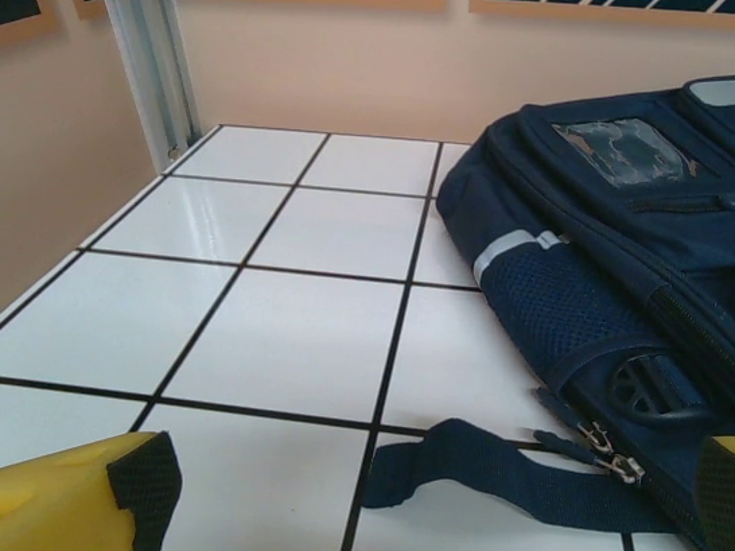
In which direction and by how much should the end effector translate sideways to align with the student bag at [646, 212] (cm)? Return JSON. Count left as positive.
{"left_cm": -10.5}
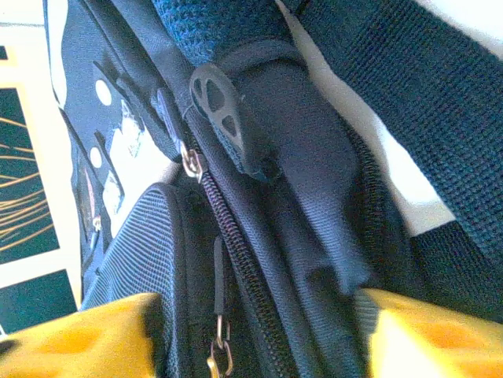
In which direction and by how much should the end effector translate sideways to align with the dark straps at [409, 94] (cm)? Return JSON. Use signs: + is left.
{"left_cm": -3.9}
